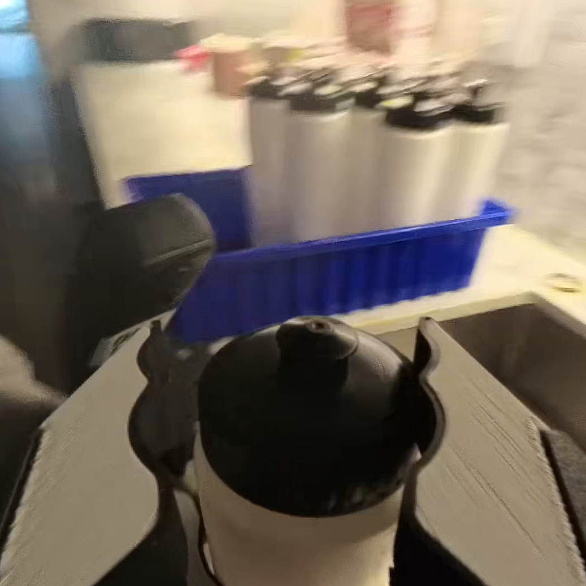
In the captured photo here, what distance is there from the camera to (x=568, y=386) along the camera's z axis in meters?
0.570

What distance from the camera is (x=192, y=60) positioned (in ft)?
7.294

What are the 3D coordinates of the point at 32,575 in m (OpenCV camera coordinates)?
(-0.037, 0.040, 0.058)

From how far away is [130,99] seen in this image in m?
1.710

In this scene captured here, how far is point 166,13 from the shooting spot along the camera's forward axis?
2844mm

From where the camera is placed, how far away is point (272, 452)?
0.102 meters

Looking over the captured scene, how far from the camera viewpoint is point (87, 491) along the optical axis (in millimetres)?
72

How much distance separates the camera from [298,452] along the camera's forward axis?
0.331ft

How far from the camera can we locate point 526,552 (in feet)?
0.202

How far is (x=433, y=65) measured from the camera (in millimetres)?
788

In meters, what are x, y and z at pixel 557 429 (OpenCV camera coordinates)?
(0.357, 0.191, 0.589)

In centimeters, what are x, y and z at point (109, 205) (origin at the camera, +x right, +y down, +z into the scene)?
(-31.9, -13.7, 83.0)
